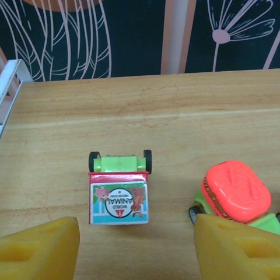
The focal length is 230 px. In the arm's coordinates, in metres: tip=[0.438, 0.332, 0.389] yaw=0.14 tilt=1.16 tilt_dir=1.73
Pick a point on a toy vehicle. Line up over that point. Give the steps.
Toy vehicle: pixel (119, 195)
Where the gripper would land: (138, 253)
Offset right in the picture ≈ -0.006 m
Offset up in the picture ≈ 0.013 m
Picture right, in the arm's axes = (cos(yaw), sin(yaw)) = (cos(0.14), sin(0.14)) = (0.990, 0.140)
Picture up, in the arm's axes = (-sin(yaw), cos(yaw)) = (-0.140, 0.990)
Move = offset right * picture right + offset up * picture up = -0.006 * (0.990, 0.140) + 0.013 * (-0.140, 0.990) = (-0.008, 0.012) m
Goal = tip + move = (0.438, 0.332) + (-0.008, 0.012) = (0.430, 0.344) m
Distance to move = sqrt((-0.008)^2 + 0.012^2) = 0.014 m
Lined up before moving (within 0.02 m)? 0.014 < 0.02, so yes
